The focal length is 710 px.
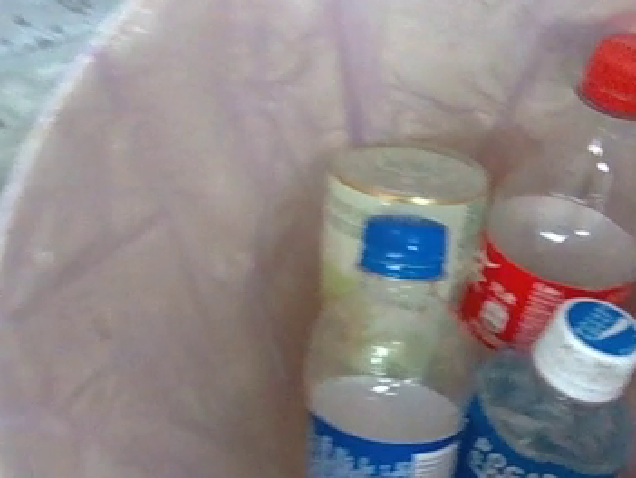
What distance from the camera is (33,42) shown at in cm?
64.0

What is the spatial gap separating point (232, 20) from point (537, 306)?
0.156m

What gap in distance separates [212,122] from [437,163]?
97 millimetres

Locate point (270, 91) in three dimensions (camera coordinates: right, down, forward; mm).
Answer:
(-18, -54, 261)

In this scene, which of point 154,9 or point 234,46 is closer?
point 154,9

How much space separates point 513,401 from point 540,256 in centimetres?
5.7

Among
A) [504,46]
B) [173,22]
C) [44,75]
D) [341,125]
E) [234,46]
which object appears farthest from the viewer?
[44,75]

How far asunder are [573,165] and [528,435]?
10.2 centimetres

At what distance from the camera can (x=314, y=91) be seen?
0.274 metres

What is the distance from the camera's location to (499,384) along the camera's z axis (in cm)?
26.2

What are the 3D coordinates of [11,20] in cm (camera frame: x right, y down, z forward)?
(-27.5, -19.6, 61.6)

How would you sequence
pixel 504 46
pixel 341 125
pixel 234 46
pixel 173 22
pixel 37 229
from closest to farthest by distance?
pixel 37 229 < pixel 173 22 < pixel 234 46 < pixel 504 46 < pixel 341 125

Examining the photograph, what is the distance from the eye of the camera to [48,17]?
0.617m

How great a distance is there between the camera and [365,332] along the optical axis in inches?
10.47

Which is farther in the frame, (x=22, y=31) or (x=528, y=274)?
(x=22, y=31)

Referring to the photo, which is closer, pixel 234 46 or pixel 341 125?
pixel 234 46

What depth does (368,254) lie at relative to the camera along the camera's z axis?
0.865ft

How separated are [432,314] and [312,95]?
0.311 ft

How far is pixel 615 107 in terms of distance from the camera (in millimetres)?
251

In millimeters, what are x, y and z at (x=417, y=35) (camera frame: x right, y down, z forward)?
(36, -76, 269)

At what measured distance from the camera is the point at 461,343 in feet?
0.899

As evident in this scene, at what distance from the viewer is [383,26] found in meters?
0.264
